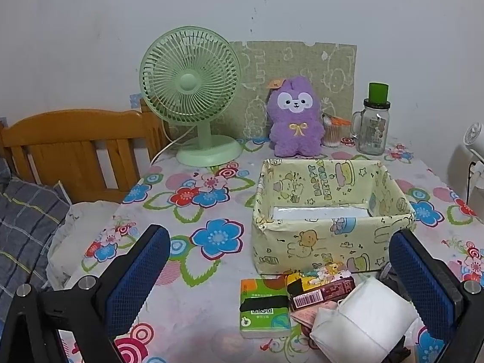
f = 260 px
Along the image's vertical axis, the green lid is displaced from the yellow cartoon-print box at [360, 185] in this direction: up.
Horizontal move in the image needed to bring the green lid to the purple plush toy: left.
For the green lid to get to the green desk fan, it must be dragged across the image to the left.
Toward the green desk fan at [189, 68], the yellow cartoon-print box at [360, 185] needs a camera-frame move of 31.3cm left, 22.3cm up and 6.2cm forward.
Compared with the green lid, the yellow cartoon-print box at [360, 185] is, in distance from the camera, closer.
